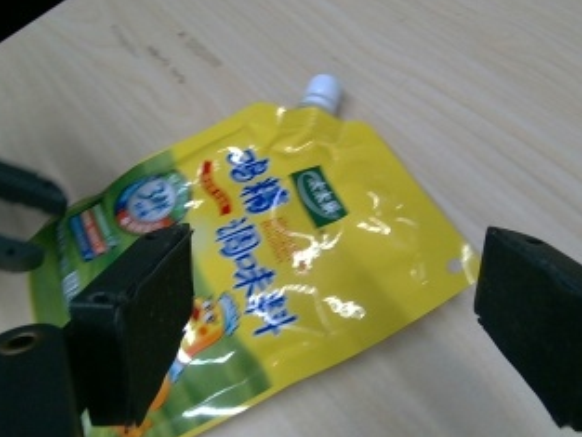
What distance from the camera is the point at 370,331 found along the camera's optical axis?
172 mm

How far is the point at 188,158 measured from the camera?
0.235m

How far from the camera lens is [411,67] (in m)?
0.245

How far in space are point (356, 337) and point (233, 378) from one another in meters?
0.055

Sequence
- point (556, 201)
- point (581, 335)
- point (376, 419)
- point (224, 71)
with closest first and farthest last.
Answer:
point (581, 335) < point (376, 419) < point (556, 201) < point (224, 71)

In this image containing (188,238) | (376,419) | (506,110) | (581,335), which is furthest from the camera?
(506,110)

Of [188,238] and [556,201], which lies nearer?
[188,238]

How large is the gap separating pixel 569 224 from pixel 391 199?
0.085 meters

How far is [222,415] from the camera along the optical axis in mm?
171

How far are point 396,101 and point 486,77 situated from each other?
0.053 m

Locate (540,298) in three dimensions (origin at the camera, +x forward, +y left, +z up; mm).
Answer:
(76, -48, -15)

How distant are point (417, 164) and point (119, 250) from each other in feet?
0.528

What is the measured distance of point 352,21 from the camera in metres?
0.270

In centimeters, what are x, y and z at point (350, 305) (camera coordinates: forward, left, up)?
(17.9, -2.6, -3.9)

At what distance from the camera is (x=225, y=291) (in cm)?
18.5

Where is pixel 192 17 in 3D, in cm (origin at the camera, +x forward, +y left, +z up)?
(30.1, 7.4, 15.0)

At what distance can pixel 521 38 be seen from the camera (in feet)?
0.786

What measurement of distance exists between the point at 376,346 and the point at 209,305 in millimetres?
78

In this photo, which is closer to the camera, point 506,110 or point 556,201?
point 556,201

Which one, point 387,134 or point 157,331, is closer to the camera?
point 157,331

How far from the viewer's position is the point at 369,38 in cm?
26.1

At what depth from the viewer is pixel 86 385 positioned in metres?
0.068

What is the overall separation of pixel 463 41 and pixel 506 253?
206mm
